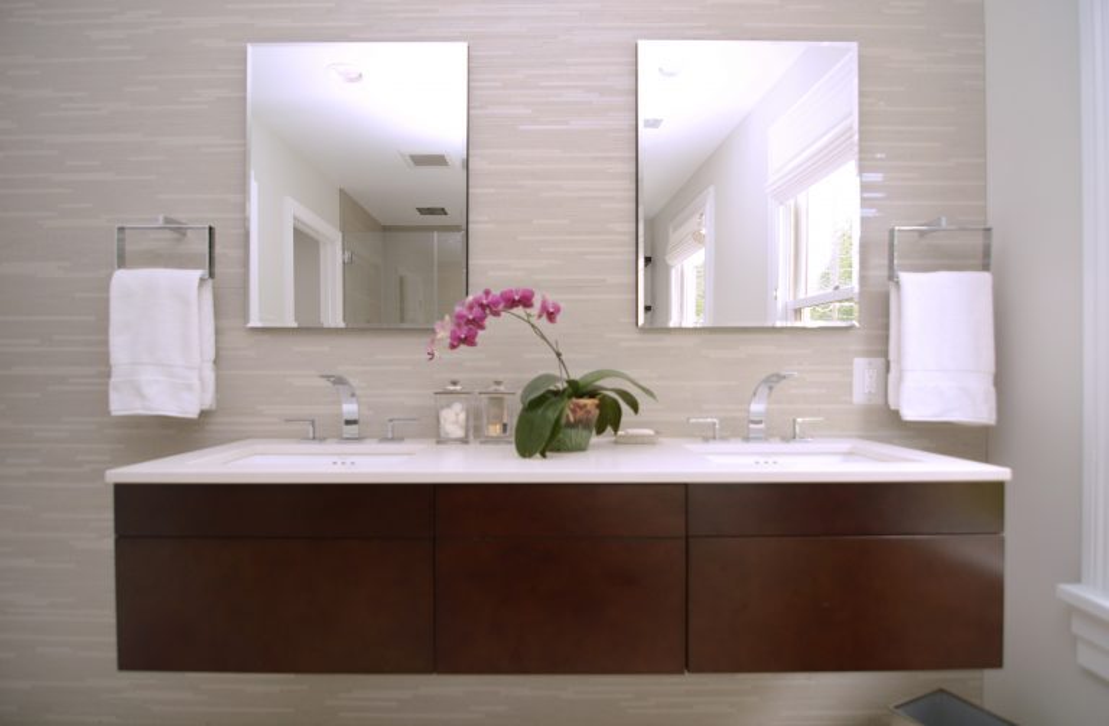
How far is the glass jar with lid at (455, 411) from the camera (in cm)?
156.5
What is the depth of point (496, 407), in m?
1.555
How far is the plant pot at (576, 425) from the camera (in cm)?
137.1
